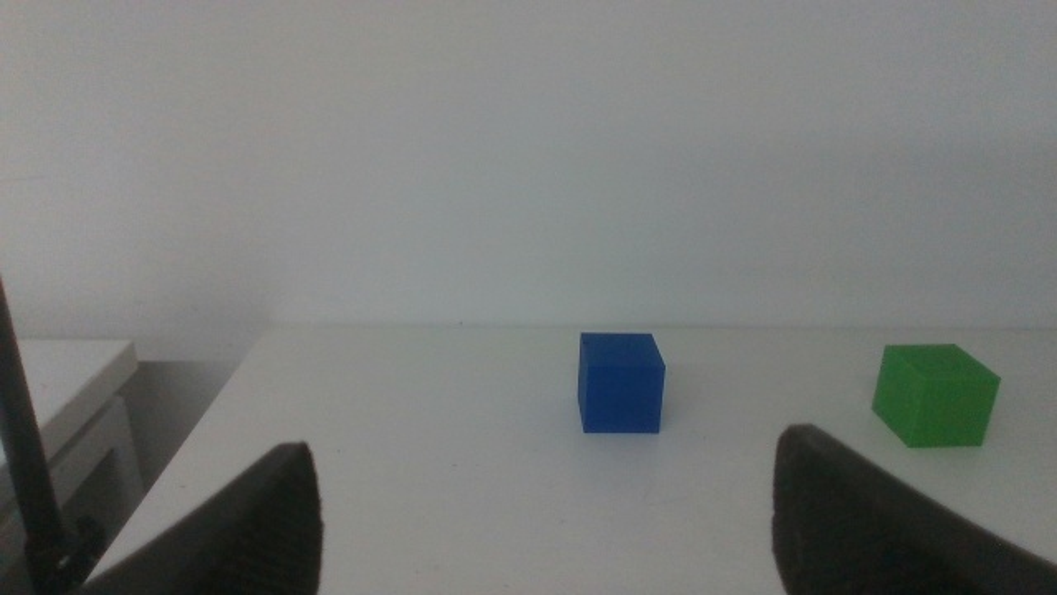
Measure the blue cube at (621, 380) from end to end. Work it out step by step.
Actual size ≈ 6.9 cm
Endpoints: (620, 431), (622, 333)
Apparent size = √((622 - 620)² + (431 - 333)²) = 98 px
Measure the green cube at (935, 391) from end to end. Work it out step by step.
Actual size ≈ 7.2 cm
Endpoints: (924, 446), (946, 344)
Apparent size = √((946 - 924)² + (446 - 344)²) = 104 px
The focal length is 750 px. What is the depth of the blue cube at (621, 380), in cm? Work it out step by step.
Distance = focal length · actual size / apparent size = 750 · 6.9 / 98 = 52.8 cm
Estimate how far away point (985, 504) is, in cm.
43.2
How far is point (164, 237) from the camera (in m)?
0.63
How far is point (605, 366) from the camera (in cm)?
48.2
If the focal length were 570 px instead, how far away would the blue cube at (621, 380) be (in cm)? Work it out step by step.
Distance = focal length · actual size / apparent size = 570 · 6.9 / 98 = 40.1 cm
